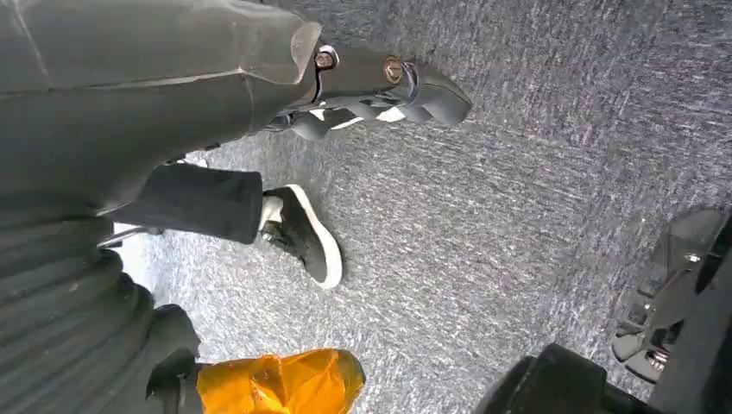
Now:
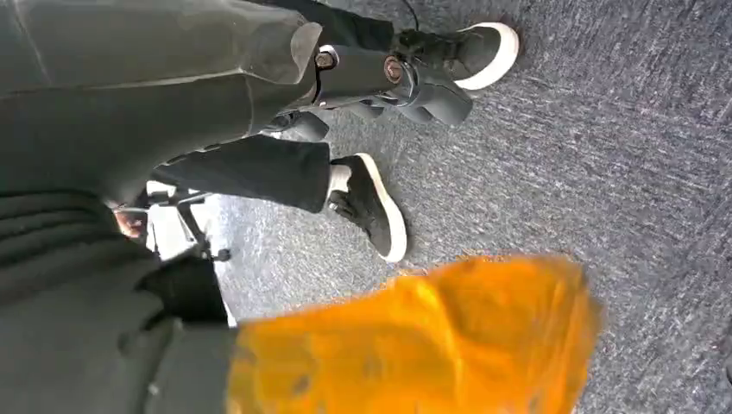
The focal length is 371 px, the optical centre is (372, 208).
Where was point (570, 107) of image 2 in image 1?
[474, 135]
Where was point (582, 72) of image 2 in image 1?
[481, 106]
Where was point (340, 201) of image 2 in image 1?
[274, 231]
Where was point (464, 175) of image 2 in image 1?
[390, 200]
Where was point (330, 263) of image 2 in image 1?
[265, 297]
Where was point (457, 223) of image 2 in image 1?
[387, 245]
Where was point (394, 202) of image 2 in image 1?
[326, 229]
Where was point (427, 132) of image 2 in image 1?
[353, 161]
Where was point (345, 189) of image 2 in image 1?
[278, 219]
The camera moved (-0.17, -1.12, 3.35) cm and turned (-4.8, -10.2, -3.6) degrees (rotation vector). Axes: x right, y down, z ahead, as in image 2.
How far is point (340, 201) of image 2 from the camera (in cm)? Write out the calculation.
In image 1: (274, 231)
Lens distortion: small
Corrected for the turn = (274, 231) rotated by (4.8, 10.2, 3.6) degrees = (342, 196)
Parallax in y = 196 − 201 = -5 px, too small to triangulate
Depth by eye ≈ 80.8 cm
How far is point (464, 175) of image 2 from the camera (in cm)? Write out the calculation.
In image 1: (390, 200)
Lens distortion: small
Corrected for the turn = (390, 200) rotated by (4.8, 10.2, 3.6) degrees = (459, 171)
Parallax in x = 459 − 464 = -5 px, too small to triangulate
Depth by eye ≈ 68.7 cm
